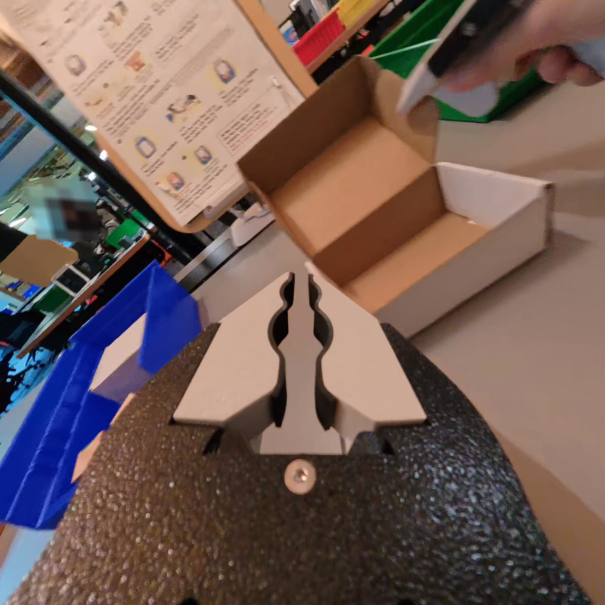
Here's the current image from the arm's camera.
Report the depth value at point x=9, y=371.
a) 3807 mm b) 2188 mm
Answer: a
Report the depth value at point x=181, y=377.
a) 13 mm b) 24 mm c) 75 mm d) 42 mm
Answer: c
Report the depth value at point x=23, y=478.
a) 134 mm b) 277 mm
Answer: b
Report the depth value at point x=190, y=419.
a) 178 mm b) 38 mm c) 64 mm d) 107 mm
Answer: c
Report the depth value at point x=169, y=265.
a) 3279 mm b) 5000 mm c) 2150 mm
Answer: a
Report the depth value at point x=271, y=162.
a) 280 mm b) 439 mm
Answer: a
